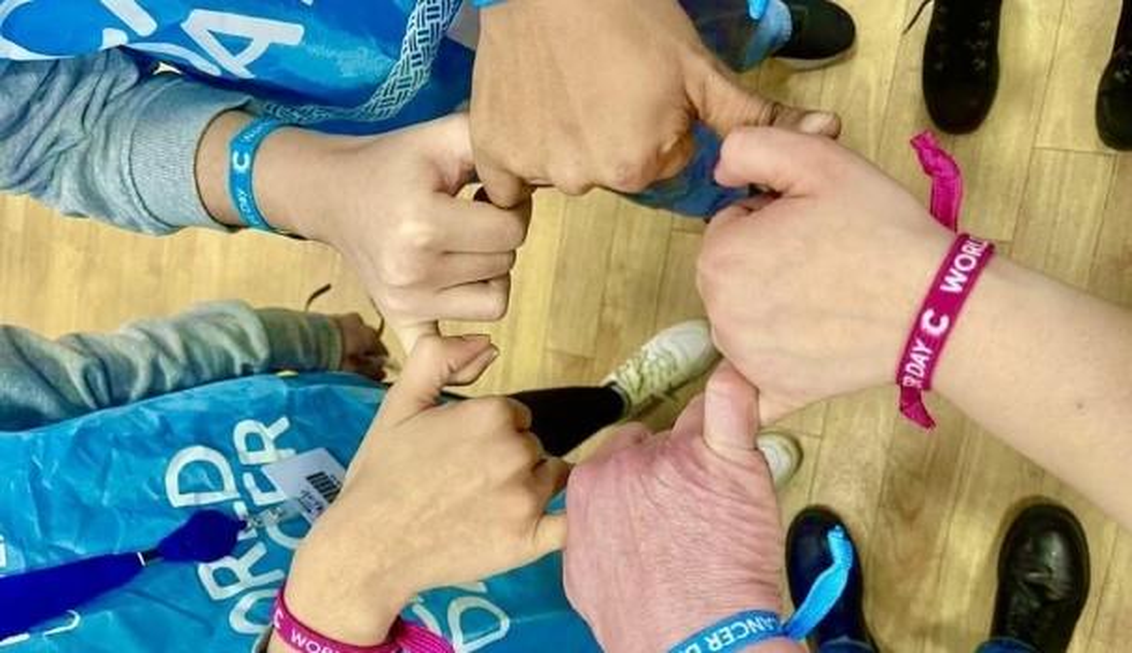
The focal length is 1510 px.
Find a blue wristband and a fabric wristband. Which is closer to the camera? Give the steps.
Blue wristband: pixel (247, 170), depth ≈ 79.2 cm
Fabric wristband: pixel (944, 282), depth ≈ 63.1 cm
Depths: 63.1 < 79.2
Closer to the camera: fabric wristband
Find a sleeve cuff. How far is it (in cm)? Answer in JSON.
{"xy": [176, 152], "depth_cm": 81.1}
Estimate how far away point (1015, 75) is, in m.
1.081
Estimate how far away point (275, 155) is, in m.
0.787
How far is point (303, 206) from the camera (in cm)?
77.9
